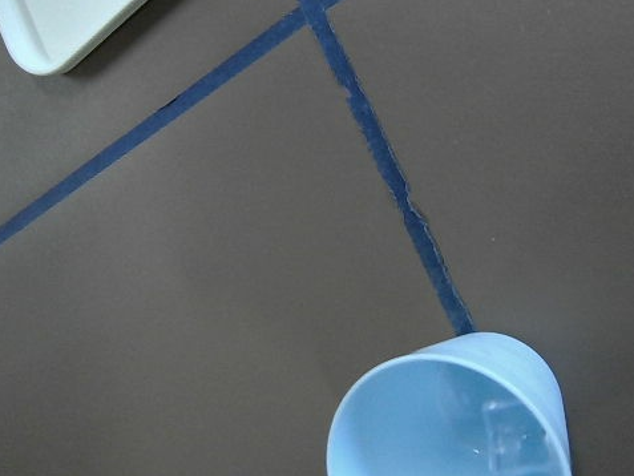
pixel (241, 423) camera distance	33 centimetres
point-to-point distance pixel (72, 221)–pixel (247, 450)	17 centimetres
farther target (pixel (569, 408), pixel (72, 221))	pixel (72, 221)
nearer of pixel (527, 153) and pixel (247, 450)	pixel (527, 153)
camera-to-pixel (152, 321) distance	35 centimetres
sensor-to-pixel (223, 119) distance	32 centimetres
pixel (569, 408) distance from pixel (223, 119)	21 centimetres
